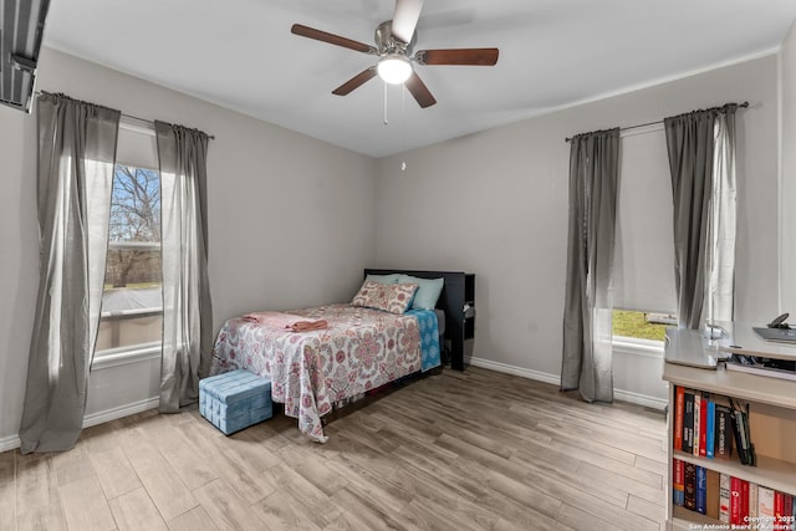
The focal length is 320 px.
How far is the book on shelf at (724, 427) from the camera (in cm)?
132.5
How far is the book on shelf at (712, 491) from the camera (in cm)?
134.3
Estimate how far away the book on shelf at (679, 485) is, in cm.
138.3
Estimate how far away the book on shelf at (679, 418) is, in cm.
137.1
